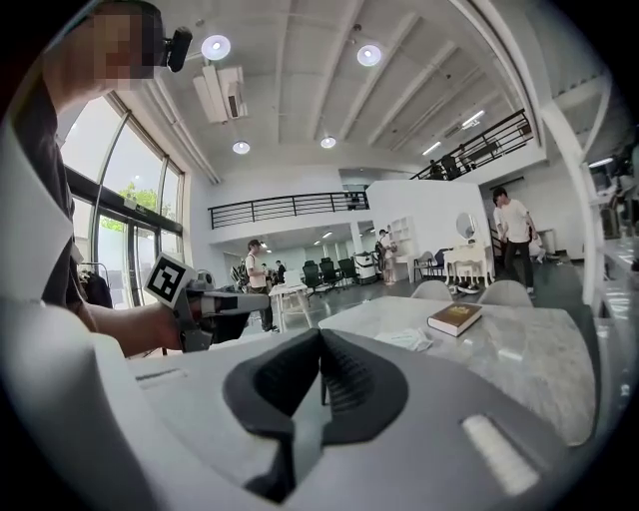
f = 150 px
(1) How far from the camera would you say the pack located at (407, 339) is (feet)? Return JSON.
Solution: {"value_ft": 1.5}
(2) Guess how far the spot at (328, 255) is from the lens. [feet] Return JSON.
Solution: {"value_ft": 27.6}
(3) For my depth test, please say which of the spot at (286, 165) and the spot at (453, 278) is the farther object. Return JSON.
Solution: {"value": "spot at (286, 165)"}
(4) Which has the larger distance to the camera, the spot at (298, 118) or the spot at (288, 279)? Return JSON.
Solution: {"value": "spot at (298, 118)"}
(5) Relative to the camera, is the spot at (278, 232) nearer than the spot at (455, 305)? Return JSON.
Solution: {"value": false}
(6) How far is the pack located at (407, 339) away from the spot at (328, 255) (feet)? Return JSON.
Solution: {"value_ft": 26.1}
